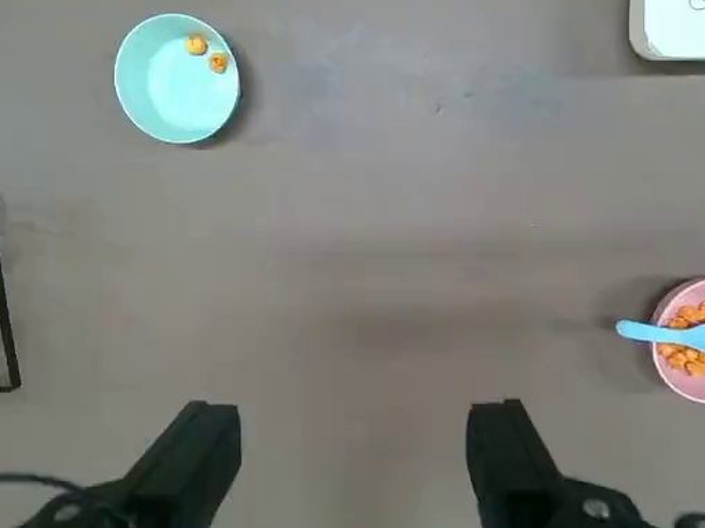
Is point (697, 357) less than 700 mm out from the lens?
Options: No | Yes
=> Yes
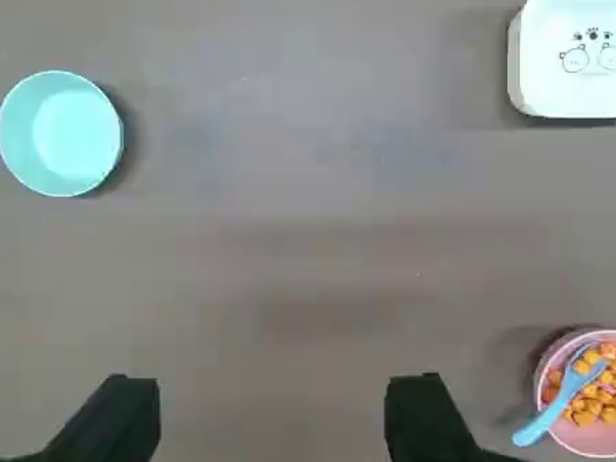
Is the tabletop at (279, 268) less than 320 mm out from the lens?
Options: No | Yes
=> No
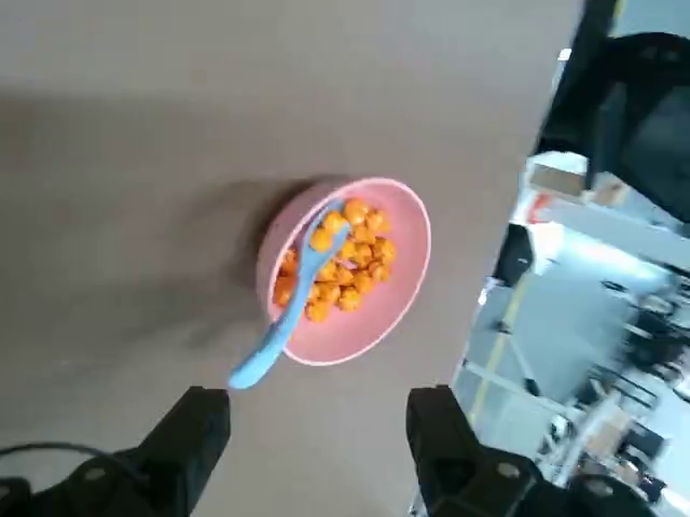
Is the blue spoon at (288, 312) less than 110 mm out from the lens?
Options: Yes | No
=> No
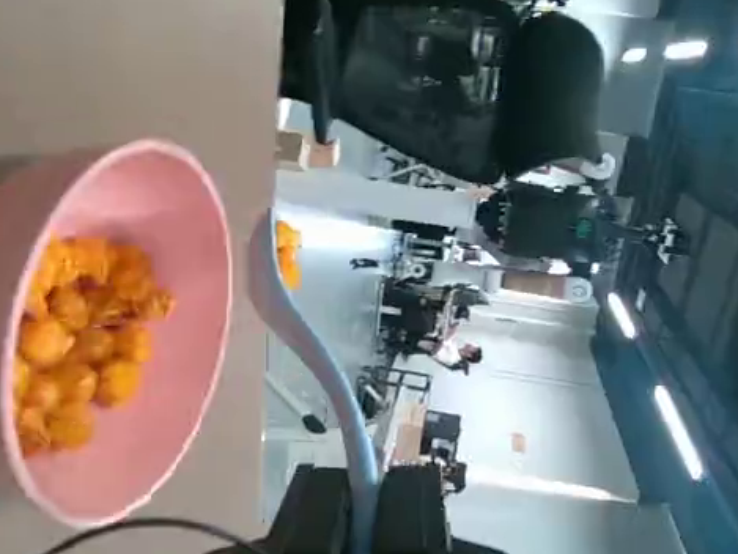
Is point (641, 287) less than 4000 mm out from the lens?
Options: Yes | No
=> No
